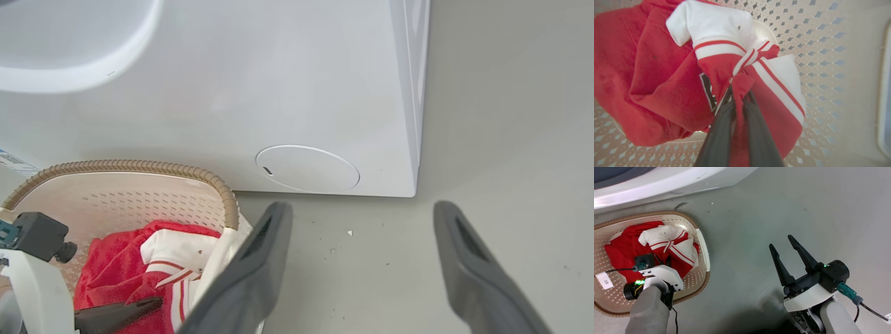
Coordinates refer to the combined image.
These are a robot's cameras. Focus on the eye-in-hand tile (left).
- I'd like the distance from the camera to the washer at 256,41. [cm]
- Approx. 25.3 cm.
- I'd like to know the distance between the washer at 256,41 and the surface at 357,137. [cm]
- Approx. 12.2 cm.
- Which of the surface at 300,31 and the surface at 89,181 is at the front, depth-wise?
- The surface at 300,31.
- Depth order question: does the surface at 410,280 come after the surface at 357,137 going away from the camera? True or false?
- True.
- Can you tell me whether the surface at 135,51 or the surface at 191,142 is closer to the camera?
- The surface at 135,51.
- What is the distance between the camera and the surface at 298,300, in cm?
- Approx. 42.3 cm.
